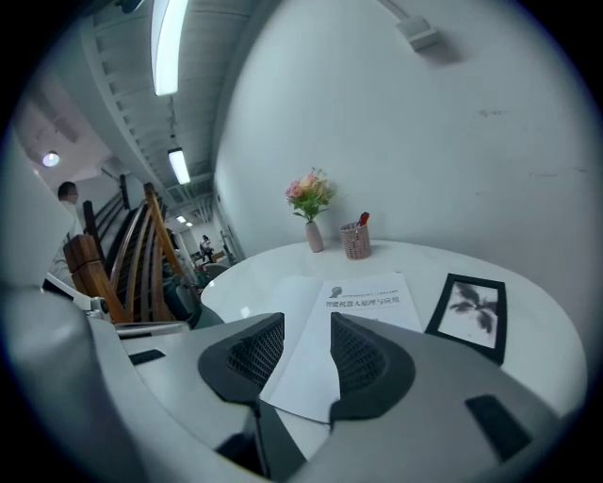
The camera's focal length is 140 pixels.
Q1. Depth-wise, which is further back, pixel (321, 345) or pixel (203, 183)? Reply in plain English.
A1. In terms of distance to the camera, between pixel (321, 345) and pixel (203, 183) the larger belongs to pixel (203, 183).

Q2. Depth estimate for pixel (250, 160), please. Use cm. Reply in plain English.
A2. The distance from the camera to pixel (250, 160) is 101.7 cm.

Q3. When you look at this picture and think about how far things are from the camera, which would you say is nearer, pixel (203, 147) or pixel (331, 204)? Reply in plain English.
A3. For pixel (203, 147) versus pixel (331, 204), closer to the camera is pixel (331, 204).

